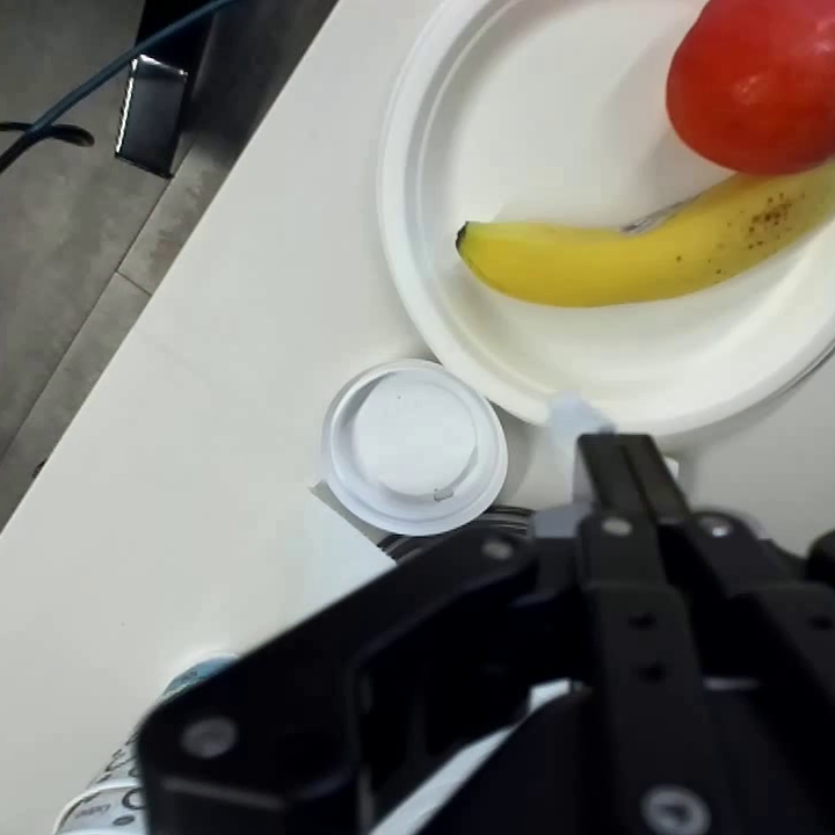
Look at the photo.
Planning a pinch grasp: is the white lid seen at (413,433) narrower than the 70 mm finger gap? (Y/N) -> N
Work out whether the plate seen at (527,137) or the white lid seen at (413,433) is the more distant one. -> the white lid
